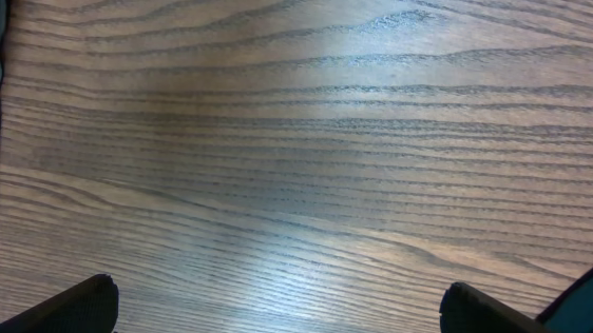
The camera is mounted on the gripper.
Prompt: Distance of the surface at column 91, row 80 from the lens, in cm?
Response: 17.4cm, roughly.

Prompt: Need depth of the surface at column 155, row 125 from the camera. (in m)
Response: About 0.182m.

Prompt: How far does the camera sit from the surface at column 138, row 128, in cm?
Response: I'd estimate 18.3cm.

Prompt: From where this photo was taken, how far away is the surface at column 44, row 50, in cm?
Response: The surface at column 44, row 50 sits about 16.9cm away.

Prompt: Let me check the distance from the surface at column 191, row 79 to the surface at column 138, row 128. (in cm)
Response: That's roughly 4.0cm.

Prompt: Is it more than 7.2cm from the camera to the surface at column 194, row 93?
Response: yes

